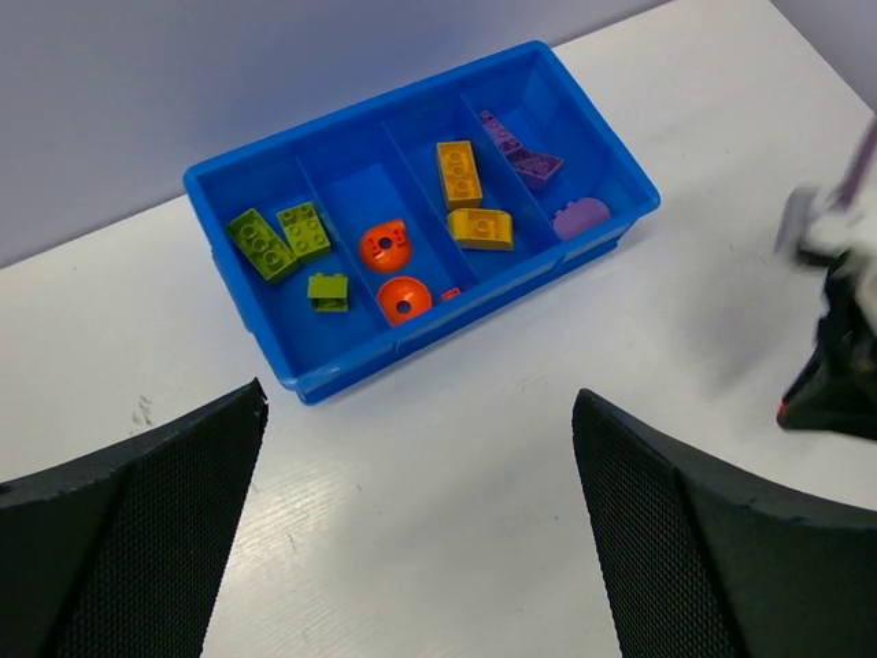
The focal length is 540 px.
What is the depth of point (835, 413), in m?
0.345
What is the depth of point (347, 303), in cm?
46.4
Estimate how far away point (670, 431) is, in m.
0.479
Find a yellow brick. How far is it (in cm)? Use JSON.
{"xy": [461, 184], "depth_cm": 50.7}
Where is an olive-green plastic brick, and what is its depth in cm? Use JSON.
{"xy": [254, 236], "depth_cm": 46.3}
